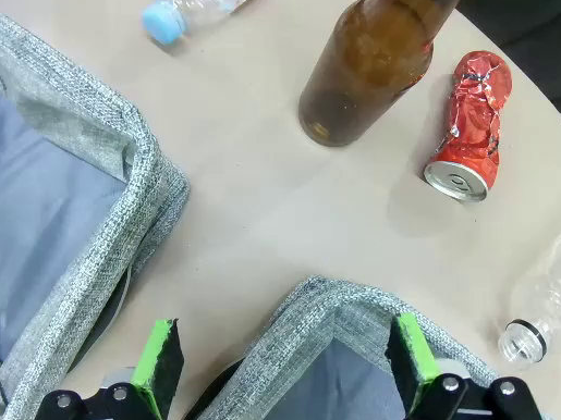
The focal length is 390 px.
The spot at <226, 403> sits 17.2cm from the camera.
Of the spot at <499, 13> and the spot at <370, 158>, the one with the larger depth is the spot at <499, 13>.
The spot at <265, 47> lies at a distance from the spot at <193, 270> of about 17.9cm.
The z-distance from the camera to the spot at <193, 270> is 25.8cm.
